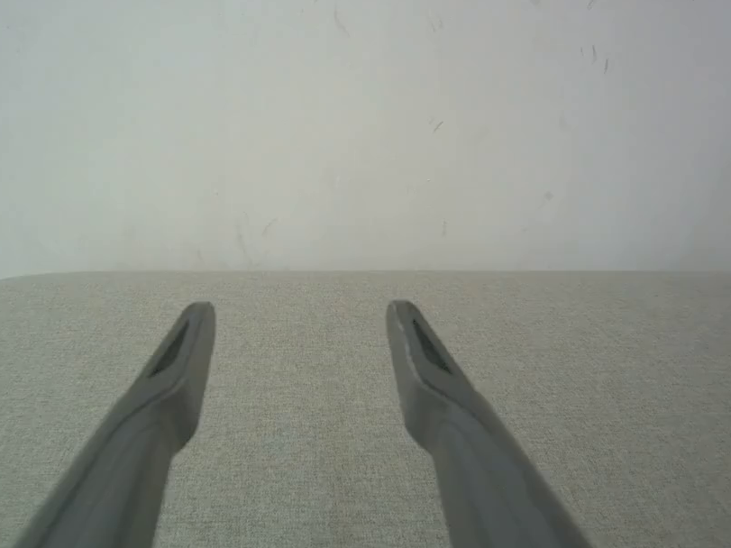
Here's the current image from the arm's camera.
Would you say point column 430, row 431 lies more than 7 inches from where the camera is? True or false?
false
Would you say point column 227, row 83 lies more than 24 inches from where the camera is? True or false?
false
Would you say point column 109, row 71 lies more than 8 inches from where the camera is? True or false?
true
